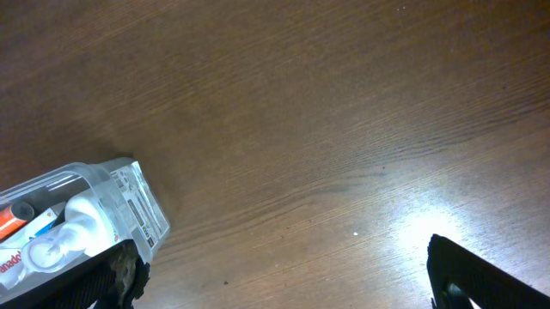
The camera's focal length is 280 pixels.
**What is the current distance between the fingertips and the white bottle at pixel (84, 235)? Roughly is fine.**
Roughly 9 inches.

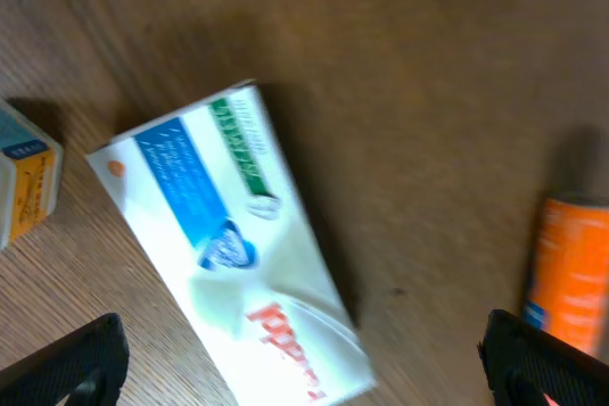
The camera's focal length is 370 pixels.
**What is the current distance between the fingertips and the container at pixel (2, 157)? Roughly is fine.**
Roughly 4 inches.

